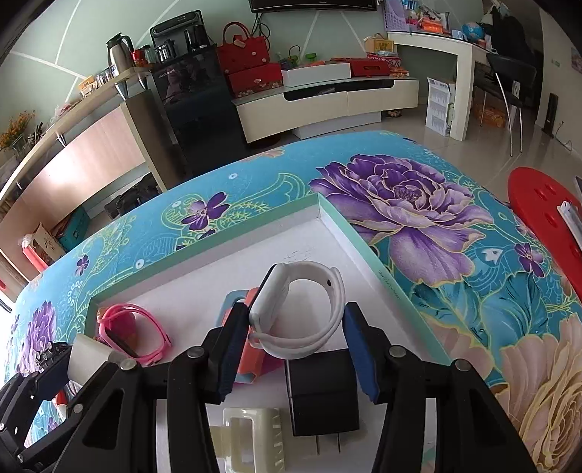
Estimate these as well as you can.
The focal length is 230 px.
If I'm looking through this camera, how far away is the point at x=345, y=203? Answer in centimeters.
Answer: 25 cm
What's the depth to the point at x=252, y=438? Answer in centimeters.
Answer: 9 cm
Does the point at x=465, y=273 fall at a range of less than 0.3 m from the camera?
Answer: yes
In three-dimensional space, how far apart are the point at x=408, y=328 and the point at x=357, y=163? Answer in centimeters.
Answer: 22 cm
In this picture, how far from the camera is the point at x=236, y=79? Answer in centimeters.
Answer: 107 cm
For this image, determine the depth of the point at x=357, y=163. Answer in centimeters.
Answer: 29 cm
